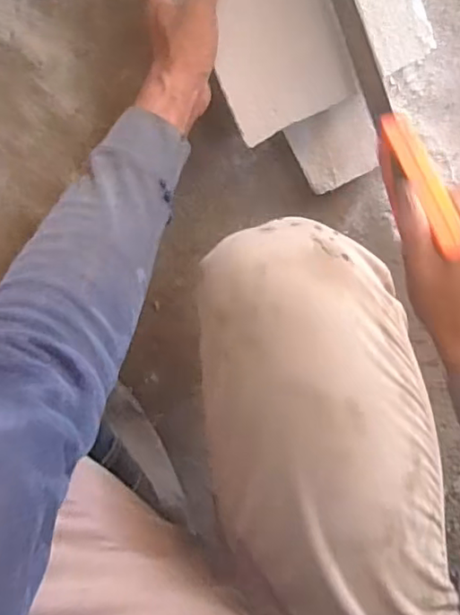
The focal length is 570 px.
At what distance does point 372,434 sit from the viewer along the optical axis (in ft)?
1.218

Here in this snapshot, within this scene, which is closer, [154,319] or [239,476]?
[239,476]

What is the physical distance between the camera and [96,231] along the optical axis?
1.325 ft

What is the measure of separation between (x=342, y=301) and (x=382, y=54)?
0.260 meters

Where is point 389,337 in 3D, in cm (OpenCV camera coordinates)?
(11.0, 1.7, 38.9)

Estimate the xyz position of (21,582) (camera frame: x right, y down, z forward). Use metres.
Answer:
(-0.091, 0.117, 0.292)

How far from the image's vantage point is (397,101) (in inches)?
25.03

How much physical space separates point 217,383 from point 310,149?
1.015 ft

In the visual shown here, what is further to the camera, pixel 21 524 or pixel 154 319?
pixel 154 319

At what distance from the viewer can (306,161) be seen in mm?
599

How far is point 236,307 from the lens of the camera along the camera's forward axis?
0.376 metres

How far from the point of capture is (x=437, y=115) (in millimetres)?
634

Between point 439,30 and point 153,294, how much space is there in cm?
47.4

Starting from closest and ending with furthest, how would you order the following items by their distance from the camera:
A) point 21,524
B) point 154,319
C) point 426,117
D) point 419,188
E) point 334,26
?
point 21,524, point 419,188, point 334,26, point 426,117, point 154,319

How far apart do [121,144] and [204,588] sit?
32.6cm

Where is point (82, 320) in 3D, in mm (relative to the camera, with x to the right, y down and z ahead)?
(-93, 4, 384)

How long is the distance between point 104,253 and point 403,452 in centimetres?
24.0

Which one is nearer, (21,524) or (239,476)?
(21,524)

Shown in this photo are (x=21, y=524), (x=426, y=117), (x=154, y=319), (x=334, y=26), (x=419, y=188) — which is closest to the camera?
(x=21, y=524)

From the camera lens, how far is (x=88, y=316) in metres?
0.387

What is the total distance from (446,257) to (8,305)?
301 mm

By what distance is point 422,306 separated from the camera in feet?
1.419

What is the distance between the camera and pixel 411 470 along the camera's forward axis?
39.2cm
